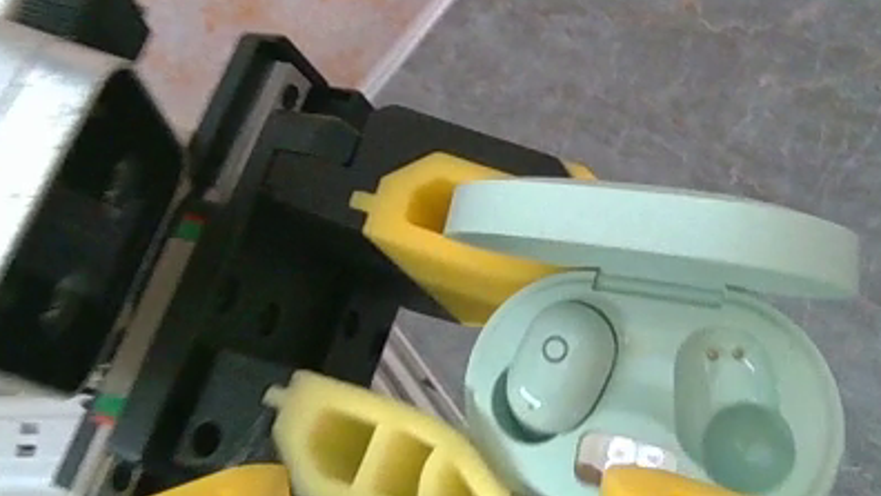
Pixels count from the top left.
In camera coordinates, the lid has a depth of eleven centimetres.
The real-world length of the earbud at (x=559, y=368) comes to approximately two centimetres.
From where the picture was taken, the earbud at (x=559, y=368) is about fourteen centimetres away.
